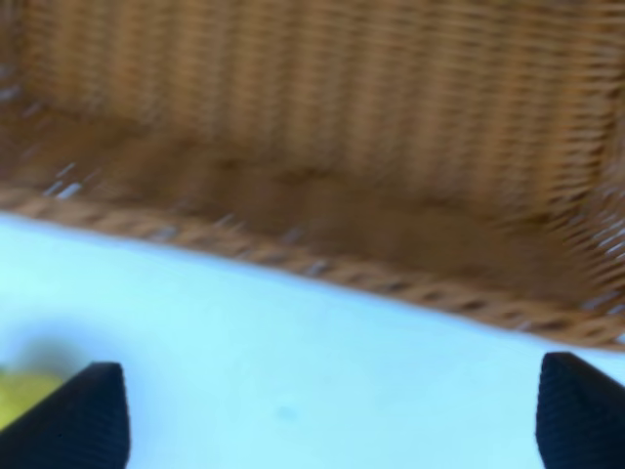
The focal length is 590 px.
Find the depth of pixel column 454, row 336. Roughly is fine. 27 centimeters
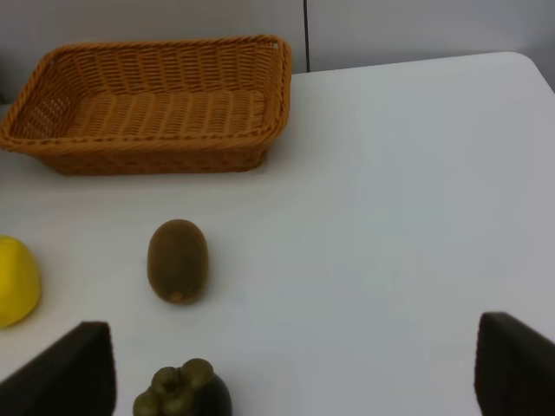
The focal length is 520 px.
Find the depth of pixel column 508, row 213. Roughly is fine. 48 centimeters
